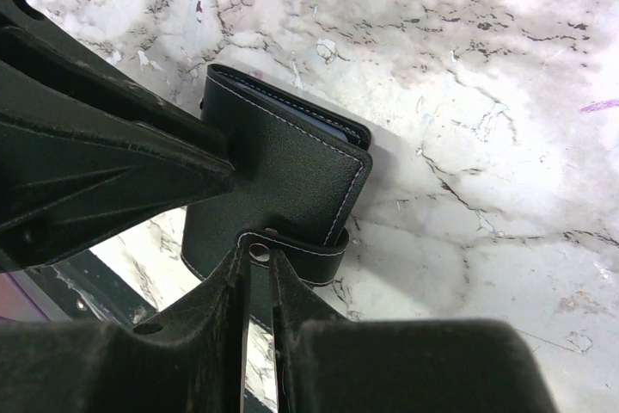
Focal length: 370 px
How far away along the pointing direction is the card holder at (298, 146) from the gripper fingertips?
0.024 meters

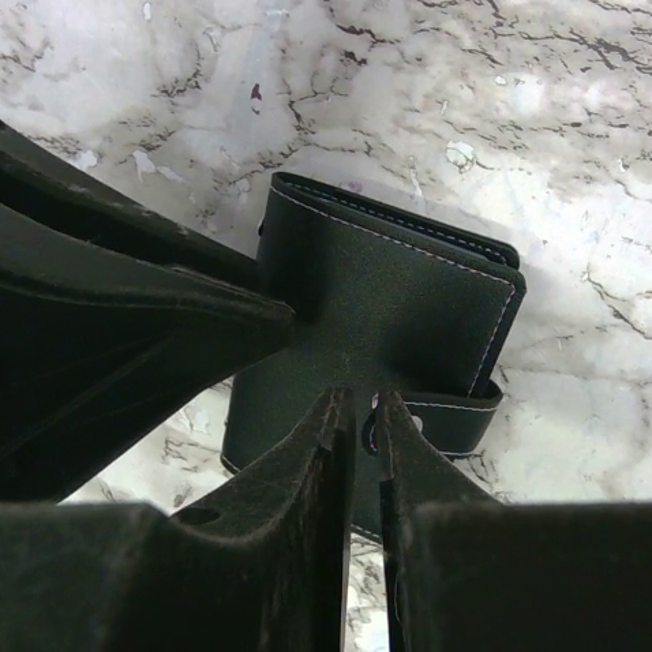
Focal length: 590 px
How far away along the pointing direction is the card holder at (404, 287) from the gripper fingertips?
0.034 meters

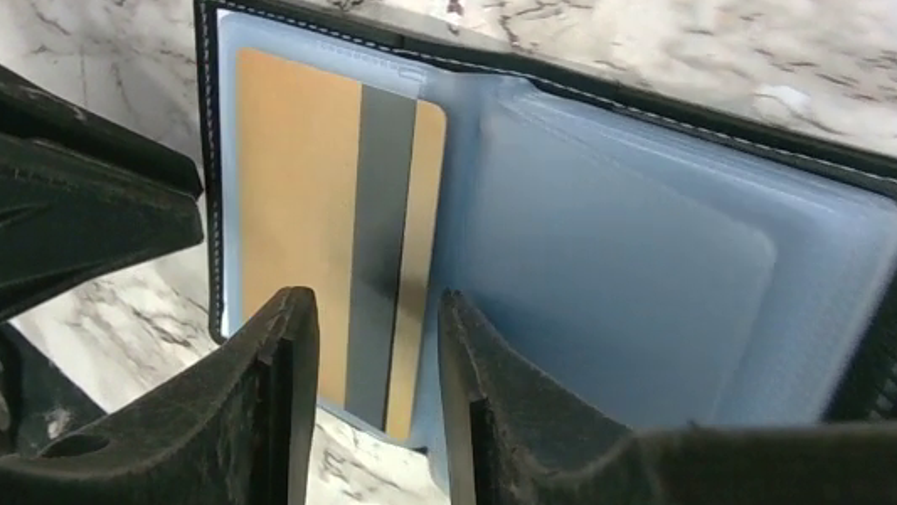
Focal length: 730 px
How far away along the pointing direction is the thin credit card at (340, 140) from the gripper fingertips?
0.031 meters

